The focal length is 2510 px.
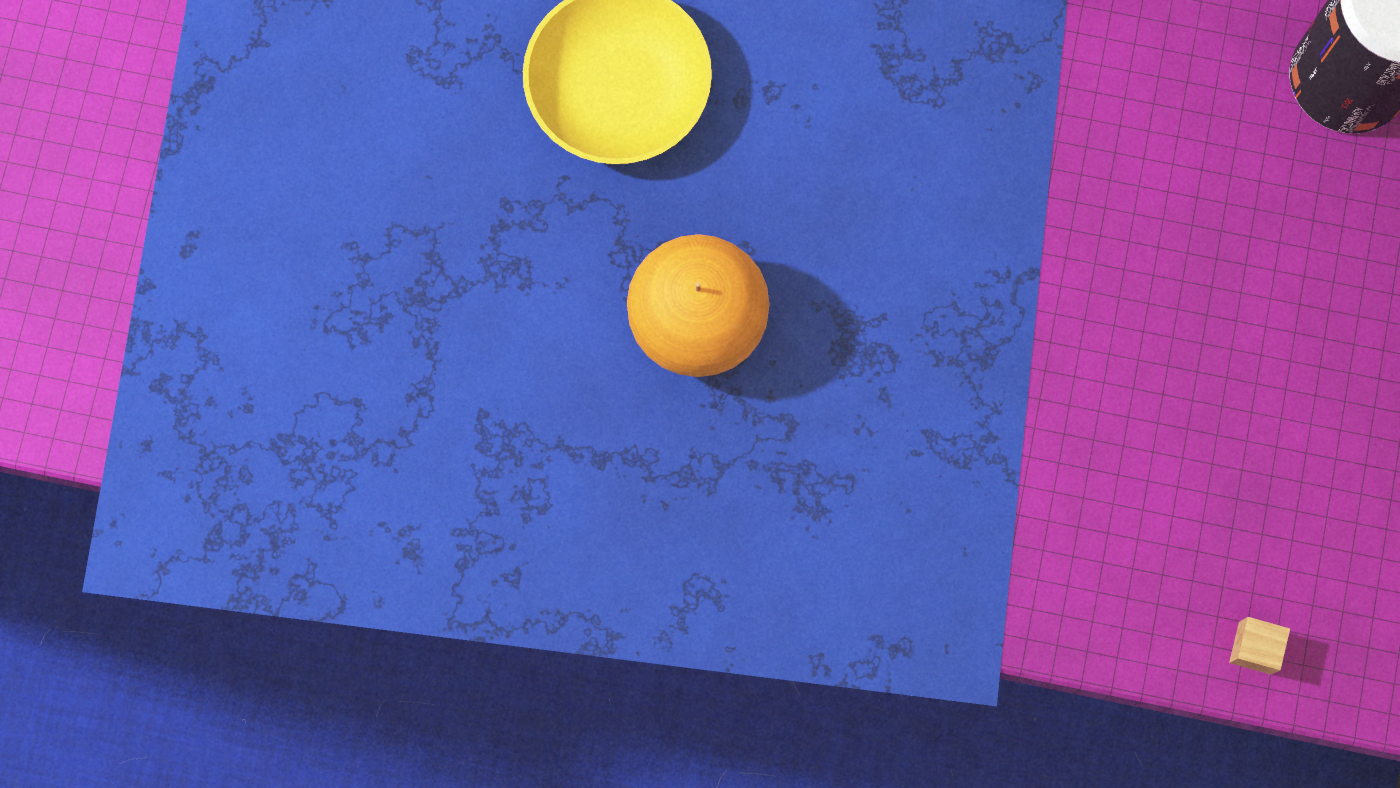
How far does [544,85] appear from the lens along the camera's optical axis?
4.469ft

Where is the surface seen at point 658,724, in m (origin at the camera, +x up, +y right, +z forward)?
(-0.268, -0.034, 2.035)

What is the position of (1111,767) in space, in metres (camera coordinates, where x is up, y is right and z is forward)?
(-0.301, 0.332, 2.027)

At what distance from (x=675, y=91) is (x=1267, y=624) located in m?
0.423

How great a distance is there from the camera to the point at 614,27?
137.6 centimetres

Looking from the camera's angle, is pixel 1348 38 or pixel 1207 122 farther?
pixel 1207 122

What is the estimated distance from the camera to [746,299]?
1.287 meters

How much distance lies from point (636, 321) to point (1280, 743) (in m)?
0.945

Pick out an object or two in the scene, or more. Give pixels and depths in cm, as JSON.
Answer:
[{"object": "block", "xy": [1259, 645], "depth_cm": 128.9}]

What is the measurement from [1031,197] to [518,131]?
28.1 cm

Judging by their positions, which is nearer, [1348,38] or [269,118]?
[1348,38]

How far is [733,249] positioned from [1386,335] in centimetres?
35.6

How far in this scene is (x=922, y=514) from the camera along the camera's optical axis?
4.349 feet

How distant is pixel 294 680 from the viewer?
204.3cm

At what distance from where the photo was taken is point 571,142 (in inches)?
53.15

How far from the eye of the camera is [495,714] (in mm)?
2037

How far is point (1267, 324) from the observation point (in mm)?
1347
